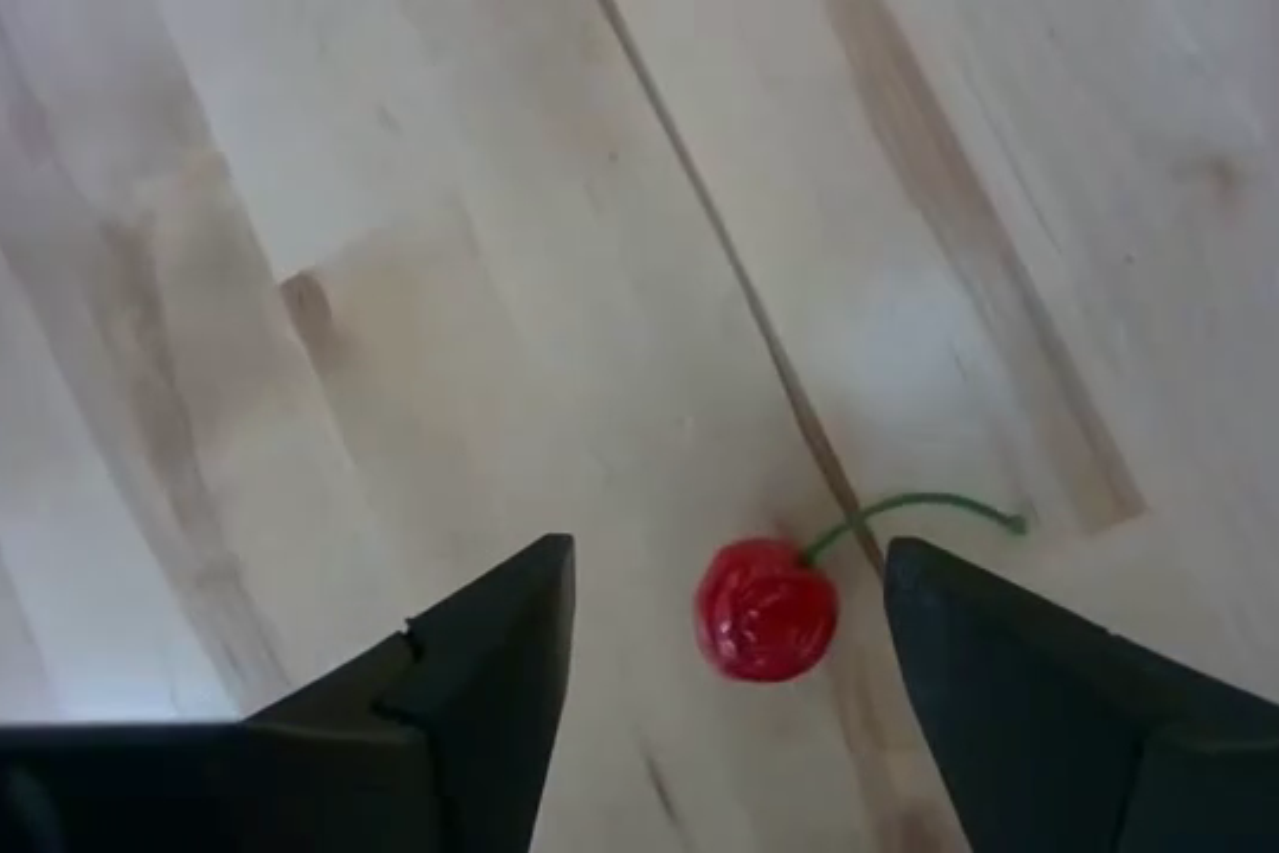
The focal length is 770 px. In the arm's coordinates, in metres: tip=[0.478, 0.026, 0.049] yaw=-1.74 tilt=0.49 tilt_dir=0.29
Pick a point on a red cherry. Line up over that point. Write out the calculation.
Red cherry: at (763, 610)
Spot straight below the gripper: (765, 548)
Gap right in the image ≈ 0.001 m
Gap up in the image ≈ -0.011 m
Image right, in the arm's axes = (cos(yaw), sin(yaw)) = (cos(-1.74), sin(-1.74)) = (-0.168, -0.986)
Image up, in the arm's axes = (-sin(yaw), cos(yaw)) = (0.986, -0.168)
Move = gap right × image right + gap up × image up = 0.001 × (-0.168, -0.986) + (-0.011) × (0.986, -0.168) = (-0.011, 0.001) m
Target = tip + move = (0.478, 0.026) + (-0.011, 0.001) = (0.467, 0.027) m
Distance to move = √((-0.011)² + 0.001²) = 0.011 m
Lined up before the move (within 0.02 m)? 0.011 < 0.02, so yes
